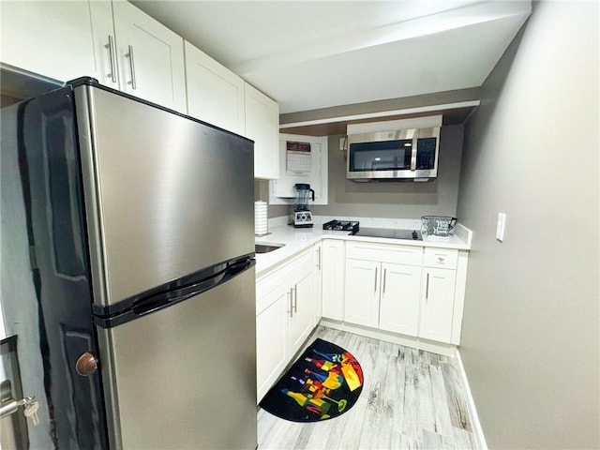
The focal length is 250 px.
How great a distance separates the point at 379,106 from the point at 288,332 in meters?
2.00

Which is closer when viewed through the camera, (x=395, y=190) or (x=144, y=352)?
(x=144, y=352)

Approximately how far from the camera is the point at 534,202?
2.95 feet

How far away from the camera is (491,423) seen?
119 cm

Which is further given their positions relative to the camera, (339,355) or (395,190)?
(395,190)

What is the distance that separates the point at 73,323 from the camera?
0.64m

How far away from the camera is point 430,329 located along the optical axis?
6.67 ft

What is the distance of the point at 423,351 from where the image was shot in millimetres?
2113

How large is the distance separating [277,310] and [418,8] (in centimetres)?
178

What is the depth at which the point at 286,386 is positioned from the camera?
5.53ft

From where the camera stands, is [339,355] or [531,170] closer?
[531,170]

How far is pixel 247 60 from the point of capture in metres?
1.64

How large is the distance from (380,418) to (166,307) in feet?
4.71

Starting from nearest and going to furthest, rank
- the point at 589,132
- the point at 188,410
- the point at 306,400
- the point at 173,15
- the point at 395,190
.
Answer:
1. the point at 589,132
2. the point at 188,410
3. the point at 173,15
4. the point at 306,400
5. the point at 395,190

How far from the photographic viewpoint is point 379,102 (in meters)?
2.18

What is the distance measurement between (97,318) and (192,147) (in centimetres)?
53

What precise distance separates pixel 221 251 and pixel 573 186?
1109mm

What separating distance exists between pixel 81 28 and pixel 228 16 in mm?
642

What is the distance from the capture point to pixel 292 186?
2.73 m

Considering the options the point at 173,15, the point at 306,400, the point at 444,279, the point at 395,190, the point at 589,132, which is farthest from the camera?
the point at 395,190

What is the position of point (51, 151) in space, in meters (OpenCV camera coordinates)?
(-0.60, -0.18, 0.60)

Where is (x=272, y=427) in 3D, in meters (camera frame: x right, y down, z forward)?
(-0.16, 1.14, 1.40)

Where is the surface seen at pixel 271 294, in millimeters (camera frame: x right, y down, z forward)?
(-168, 410, 1460)
